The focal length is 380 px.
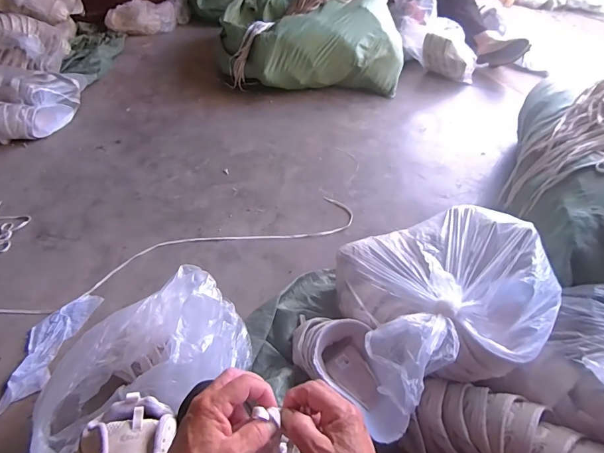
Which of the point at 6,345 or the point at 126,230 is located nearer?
the point at 6,345

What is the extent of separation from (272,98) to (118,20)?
4.514 feet

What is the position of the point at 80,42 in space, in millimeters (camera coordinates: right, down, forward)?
(-1398, -1165, 2224)

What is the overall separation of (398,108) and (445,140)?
0.30 meters

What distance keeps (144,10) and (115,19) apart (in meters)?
0.21

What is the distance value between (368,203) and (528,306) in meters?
0.65

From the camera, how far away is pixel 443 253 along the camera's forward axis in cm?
87.9

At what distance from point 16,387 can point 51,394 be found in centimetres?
25.8

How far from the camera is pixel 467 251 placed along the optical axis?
82.7 centimetres

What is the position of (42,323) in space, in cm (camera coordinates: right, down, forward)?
(-69.6, 25.9, 98.1)

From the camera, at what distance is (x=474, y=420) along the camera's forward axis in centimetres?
72.2

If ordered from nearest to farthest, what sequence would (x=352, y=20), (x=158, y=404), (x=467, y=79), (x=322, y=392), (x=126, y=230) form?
1. (x=322, y=392)
2. (x=158, y=404)
3. (x=126, y=230)
4. (x=352, y=20)
5. (x=467, y=79)

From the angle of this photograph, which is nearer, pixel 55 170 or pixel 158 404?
pixel 158 404

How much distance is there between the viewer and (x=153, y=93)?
1.83m

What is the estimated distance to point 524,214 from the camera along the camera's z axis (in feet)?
3.31

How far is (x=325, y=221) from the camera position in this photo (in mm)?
1244

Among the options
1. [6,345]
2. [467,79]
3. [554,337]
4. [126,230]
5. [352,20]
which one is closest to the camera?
[554,337]

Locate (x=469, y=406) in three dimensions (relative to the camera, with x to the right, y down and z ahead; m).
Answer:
(0.311, 0.334, 0.745)

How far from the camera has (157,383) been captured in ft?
2.23

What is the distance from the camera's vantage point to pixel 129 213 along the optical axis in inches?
50.03

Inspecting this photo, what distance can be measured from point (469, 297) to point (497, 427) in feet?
0.73

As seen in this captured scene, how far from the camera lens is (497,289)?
0.75 metres

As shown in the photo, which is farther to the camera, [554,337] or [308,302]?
[308,302]
